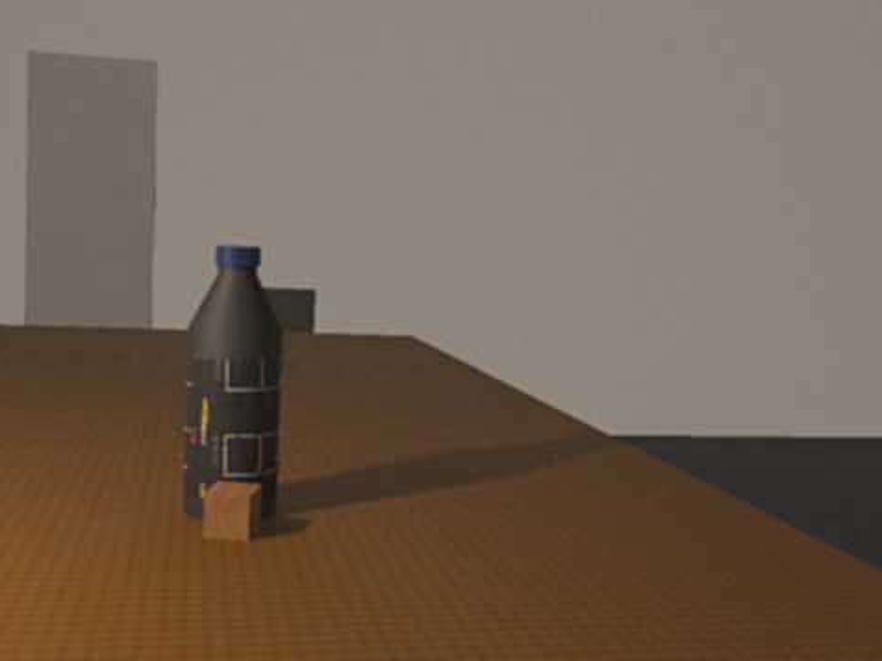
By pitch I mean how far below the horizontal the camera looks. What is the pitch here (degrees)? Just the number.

5

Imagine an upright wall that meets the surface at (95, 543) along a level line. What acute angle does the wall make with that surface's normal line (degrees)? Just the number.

0

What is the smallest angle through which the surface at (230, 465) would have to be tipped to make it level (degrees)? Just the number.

90

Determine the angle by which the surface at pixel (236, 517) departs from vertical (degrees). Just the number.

0

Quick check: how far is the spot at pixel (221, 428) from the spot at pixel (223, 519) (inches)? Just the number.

2.4

